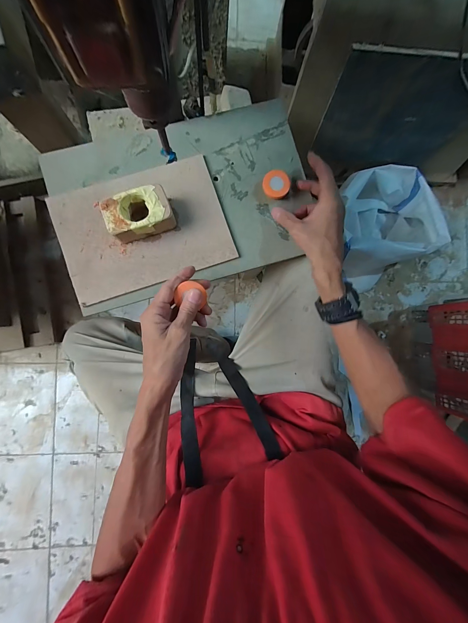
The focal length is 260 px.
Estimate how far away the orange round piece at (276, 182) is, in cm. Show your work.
Opposite edges: (276, 169), (276, 199)
Real span ≈ 4.3 cm
Span in the image = 199 − 169 = 30 px
Depth = focal length × real span / span in the image = 260 × 4.3 / 30 = 37.3 cm
